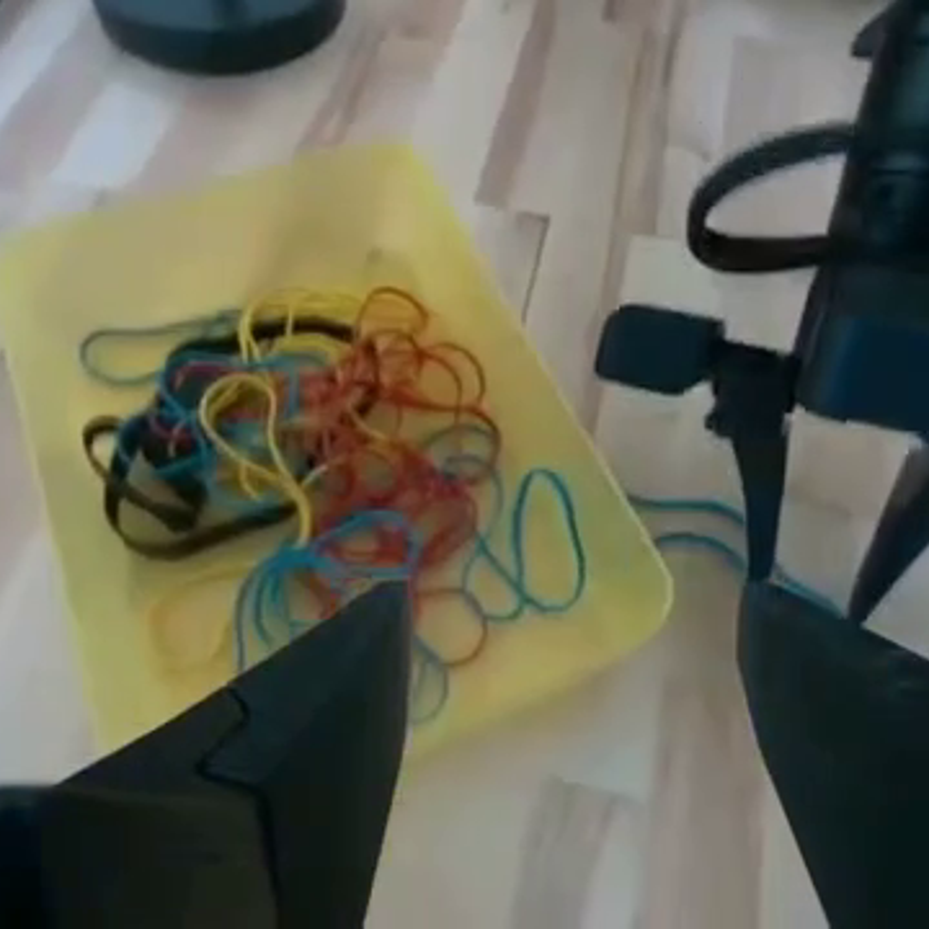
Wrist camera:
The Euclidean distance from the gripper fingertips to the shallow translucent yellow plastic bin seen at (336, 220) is 368 millimeters.
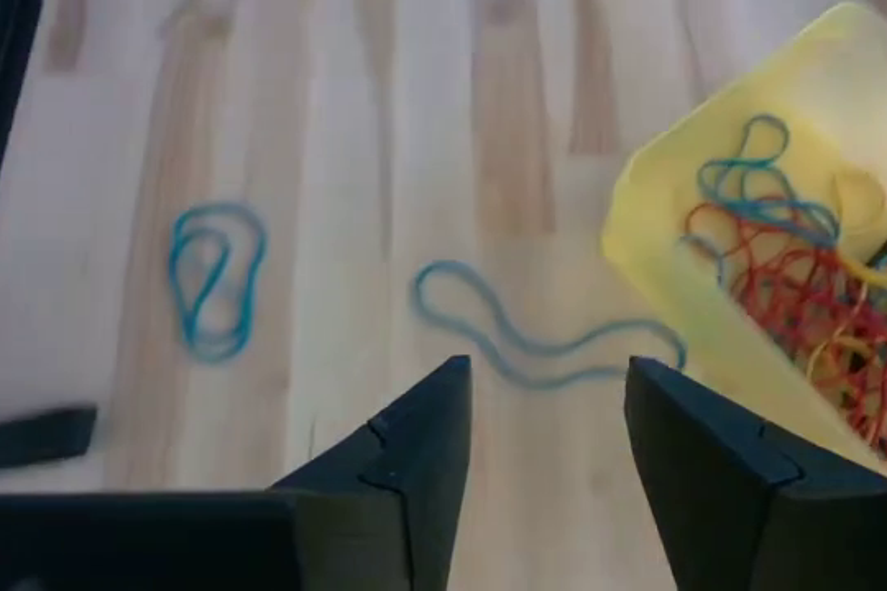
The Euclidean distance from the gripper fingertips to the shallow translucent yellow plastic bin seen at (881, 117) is 306 millimeters.
